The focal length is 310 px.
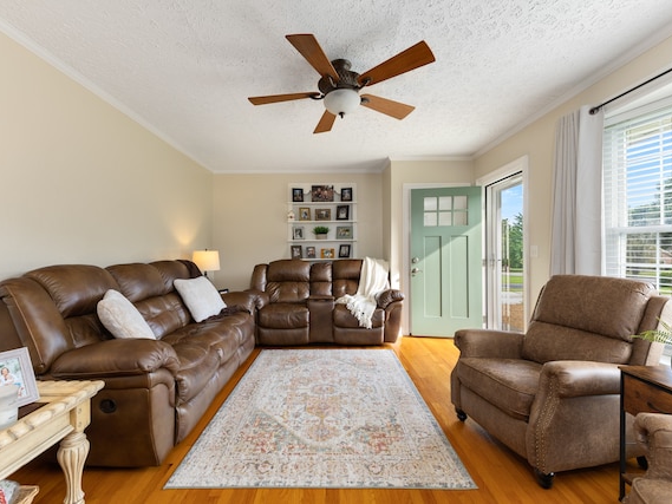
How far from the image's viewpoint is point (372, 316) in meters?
3.87

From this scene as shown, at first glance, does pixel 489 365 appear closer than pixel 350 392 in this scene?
Yes

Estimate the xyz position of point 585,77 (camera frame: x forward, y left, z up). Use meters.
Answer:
(2.40, -1.87, 1.31)

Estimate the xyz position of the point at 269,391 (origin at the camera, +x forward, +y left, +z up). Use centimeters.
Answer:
(258, 55, -116)

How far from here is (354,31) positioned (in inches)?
71.6

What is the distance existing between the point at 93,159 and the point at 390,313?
3367 mm

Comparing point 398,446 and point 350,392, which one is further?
point 350,392

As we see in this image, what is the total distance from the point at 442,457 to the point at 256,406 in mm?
1310

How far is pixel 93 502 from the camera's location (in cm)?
143

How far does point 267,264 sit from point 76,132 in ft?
9.10

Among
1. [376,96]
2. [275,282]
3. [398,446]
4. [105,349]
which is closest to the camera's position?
[105,349]

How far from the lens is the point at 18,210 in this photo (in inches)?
72.2

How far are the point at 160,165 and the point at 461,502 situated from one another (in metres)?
3.84

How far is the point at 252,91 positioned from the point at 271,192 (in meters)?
2.65

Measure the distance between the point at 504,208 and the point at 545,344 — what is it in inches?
96.8

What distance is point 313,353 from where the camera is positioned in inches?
140

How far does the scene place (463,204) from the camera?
13.8 feet

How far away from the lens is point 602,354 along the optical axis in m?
1.72

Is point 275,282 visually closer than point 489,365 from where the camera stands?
No

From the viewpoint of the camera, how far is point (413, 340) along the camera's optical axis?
416 cm

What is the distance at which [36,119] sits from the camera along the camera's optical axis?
195 cm

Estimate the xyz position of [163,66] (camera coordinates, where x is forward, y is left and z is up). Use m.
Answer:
(2.13, 1.20, 1.29)

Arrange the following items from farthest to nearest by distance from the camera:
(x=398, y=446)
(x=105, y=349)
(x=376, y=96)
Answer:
(x=376, y=96)
(x=398, y=446)
(x=105, y=349)
